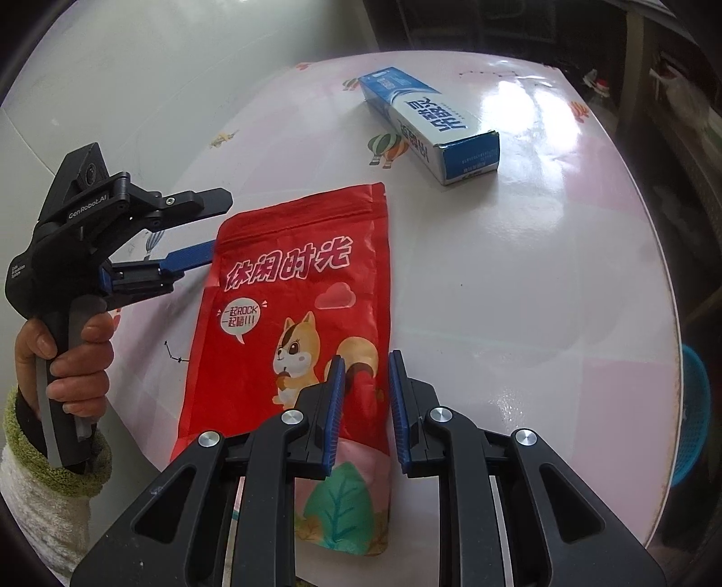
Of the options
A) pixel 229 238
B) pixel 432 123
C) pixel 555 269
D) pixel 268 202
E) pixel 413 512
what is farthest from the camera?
pixel 268 202

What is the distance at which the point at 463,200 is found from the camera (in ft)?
0.520

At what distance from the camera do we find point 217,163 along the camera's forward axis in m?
0.308

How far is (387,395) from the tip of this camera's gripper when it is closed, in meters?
0.016

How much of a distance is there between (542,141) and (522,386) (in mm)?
191

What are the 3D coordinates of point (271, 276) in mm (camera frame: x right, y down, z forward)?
(-61, -13, 166)

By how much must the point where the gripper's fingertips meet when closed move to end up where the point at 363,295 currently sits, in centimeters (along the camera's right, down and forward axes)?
(-0.4, -3.7, 1.4)

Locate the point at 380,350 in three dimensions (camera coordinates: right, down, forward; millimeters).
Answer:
(5, 25, 128)

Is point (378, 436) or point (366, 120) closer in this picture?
point (378, 436)

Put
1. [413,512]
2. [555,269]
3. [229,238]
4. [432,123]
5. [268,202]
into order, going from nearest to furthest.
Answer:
[413,512], [555,269], [432,123], [229,238], [268,202]

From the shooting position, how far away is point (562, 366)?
3.92 inches

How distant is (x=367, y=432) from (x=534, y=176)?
0.185m

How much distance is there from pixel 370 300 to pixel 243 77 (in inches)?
25.03

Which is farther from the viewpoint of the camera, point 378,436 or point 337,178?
point 337,178

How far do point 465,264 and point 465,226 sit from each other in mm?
26

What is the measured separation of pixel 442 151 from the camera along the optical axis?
143 mm

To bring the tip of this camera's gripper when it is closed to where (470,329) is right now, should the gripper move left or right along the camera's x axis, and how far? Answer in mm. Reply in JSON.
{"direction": "right", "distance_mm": 46}

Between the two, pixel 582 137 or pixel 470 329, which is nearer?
pixel 470 329

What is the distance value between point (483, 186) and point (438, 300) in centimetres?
8.7

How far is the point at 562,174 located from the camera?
147 mm

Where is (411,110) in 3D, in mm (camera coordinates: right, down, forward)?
(31, -135, 168)

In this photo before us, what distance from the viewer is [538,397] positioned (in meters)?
0.098

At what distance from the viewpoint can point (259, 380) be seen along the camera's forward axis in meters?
0.135

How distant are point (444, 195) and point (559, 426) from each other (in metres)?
0.146

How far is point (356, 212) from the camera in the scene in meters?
0.173

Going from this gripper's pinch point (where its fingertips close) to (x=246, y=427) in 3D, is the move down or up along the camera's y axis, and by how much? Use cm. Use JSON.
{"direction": "down", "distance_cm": 3.2}

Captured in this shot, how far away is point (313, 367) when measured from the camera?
130 millimetres
